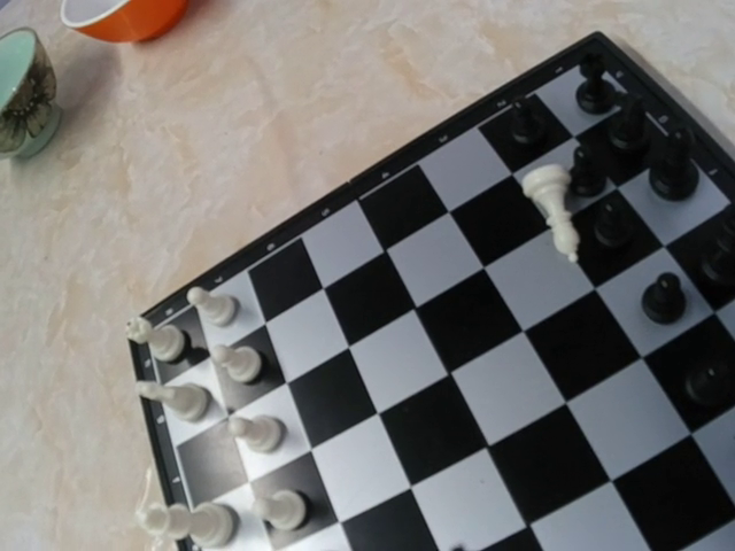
Taking depth into account, pixel (66,513) and pixel (652,378) are thirty centimetres apart.
In the real scene, pixel (85,49) and pixel (101,107) are separated by ten centimetres, point to point.
The Euclidean distance from pixel (90,389) to pixel (602,234) measures twenty-eight centimetres.
The range from the camera to pixel (652,378) is nineteen centimetres.
The camera is separated from pixel (470,439) by twenty-one centimetres.
